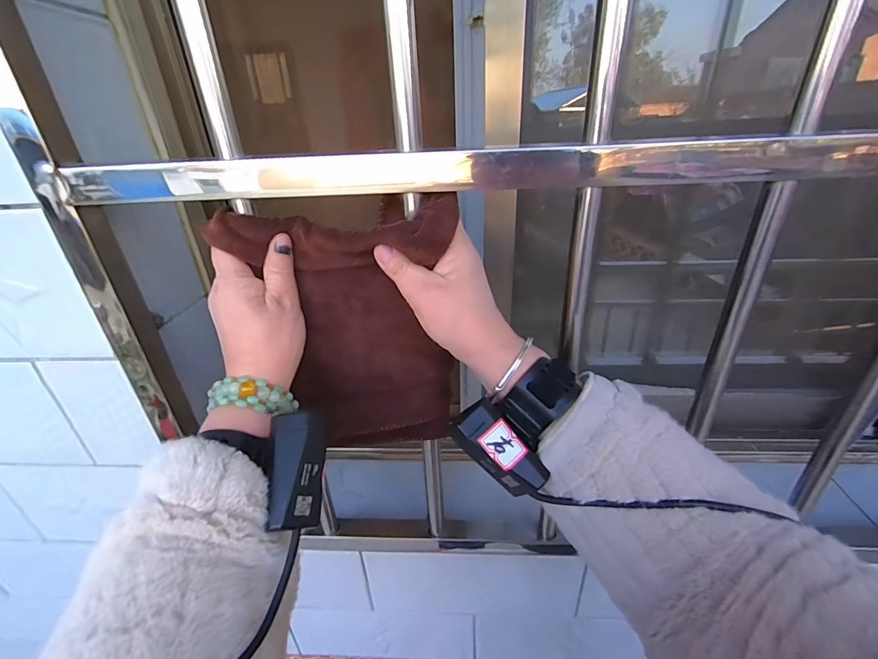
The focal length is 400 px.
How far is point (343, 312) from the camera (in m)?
0.31
